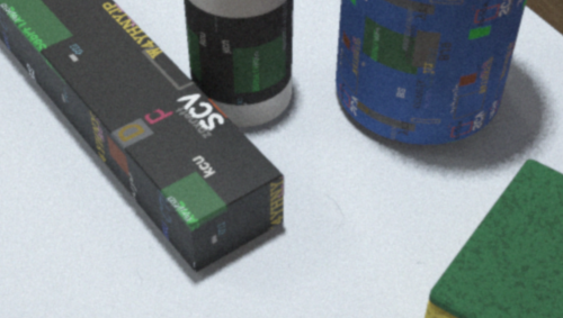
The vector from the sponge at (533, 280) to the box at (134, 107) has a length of 190 millimeters.
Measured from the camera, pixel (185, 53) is 515 millimeters away.
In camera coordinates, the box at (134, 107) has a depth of 440 millimeters.
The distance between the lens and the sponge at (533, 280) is 378 millimeters.
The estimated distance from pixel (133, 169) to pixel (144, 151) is 10 millimeters.
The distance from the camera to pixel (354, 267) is 423 millimeters.
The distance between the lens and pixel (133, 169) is 426 millimeters.
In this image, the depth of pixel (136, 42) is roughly 469 millimeters.
